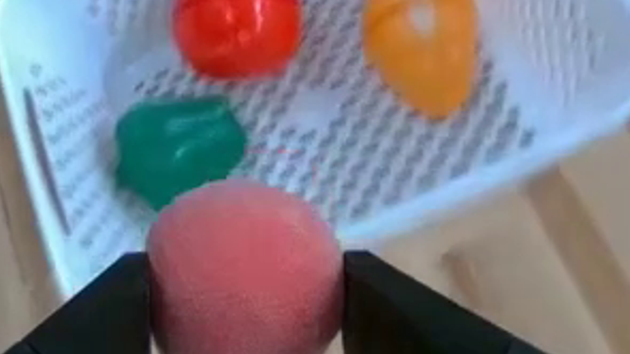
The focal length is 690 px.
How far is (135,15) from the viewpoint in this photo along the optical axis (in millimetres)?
304

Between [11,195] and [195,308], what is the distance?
27.1 cm

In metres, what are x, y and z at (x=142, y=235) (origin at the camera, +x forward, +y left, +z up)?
(0.291, 0.074, -0.025)

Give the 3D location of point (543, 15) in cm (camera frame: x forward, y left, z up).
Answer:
(26.5, -8.0, 5.8)

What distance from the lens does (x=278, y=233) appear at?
0.101 m

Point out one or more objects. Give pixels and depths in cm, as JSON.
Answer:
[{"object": "red tomato-like ball", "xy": [238, 13], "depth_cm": 27.4}, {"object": "round pink fruit", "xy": [242, 286], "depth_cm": 9.6}]

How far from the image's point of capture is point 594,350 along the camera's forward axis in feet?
0.894

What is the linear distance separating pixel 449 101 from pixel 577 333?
0.098 metres

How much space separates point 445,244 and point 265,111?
0.095 metres

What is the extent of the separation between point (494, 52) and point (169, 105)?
0.443 feet

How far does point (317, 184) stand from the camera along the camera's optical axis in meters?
0.301

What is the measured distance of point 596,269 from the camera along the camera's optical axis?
0.279m

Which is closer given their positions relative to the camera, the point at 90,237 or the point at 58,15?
the point at 90,237

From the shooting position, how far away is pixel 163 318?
3.82 inches

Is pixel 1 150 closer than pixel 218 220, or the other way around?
pixel 218 220

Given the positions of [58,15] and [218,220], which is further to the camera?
[58,15]

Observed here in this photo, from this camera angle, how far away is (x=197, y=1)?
0.902ft

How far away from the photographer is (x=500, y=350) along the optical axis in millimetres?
77
